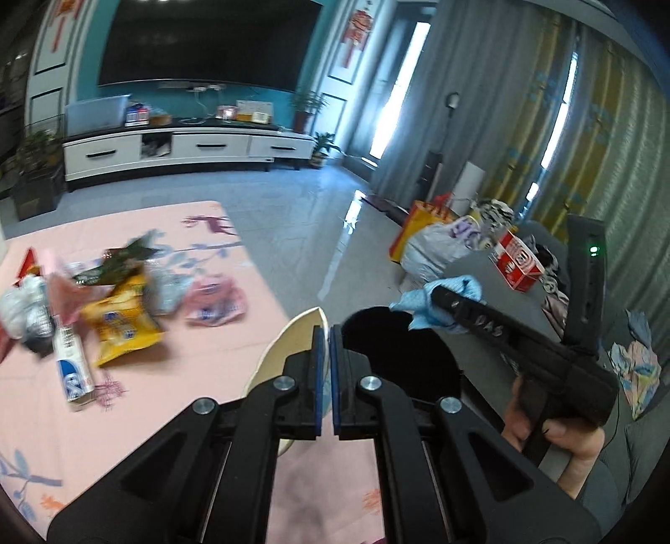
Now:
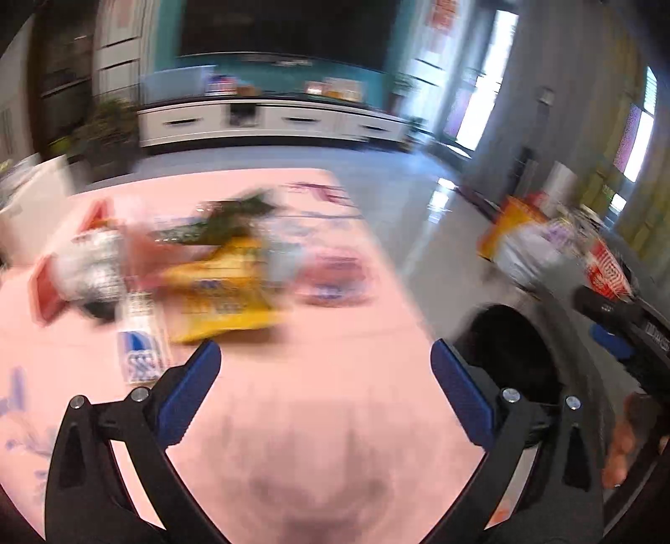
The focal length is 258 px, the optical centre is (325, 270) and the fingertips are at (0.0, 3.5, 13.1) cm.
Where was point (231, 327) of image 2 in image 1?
[130, 348]
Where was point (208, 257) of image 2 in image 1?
[110, 295]
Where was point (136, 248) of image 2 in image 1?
[55, 292]
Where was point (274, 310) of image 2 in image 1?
[157, 332]
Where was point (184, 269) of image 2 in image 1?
[93, 305]
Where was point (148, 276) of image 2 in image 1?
[68, 314]
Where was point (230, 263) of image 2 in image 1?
[126, 298]
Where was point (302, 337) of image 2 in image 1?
[187, 353]
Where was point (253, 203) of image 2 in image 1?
[135, 247]
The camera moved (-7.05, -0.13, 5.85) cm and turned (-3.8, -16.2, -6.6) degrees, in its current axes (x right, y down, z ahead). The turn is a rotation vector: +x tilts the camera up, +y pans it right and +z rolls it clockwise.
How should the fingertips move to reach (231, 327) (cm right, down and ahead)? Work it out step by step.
Match in image 1: (130, 348)
Lens distortion: too large to triangulate
Depth by eye ≈ 21.0 cm
Right of the camera ≈ -8.2 cm
Down from the camera ≈ 5.0 cm
From the fingertips = (right, down, depth) - fingertips = (-8.2, 5.0, 21.0) - (0.0, 3.5, 13.1) = (-8.2, 1.5, 7.9) cm
Is that point where the fingertips would close? no
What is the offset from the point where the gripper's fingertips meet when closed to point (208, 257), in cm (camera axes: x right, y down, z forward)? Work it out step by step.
Match in image 1: (110, 295)
Lens distortion: too large to triangulate
Depth by eye ≈ 22.9 cm
Right of the camera ≈ -11.2 cm
Down from the camera ≈ -1.2 cm
From the fingertips = (right, down, depth) - fingertips = (-11.2, -1.2, 22.9) - (0.0, 3.5, 13.1) = (-11.2, -4.7, 9.8) cm
Is that point where the fingertips would close? no
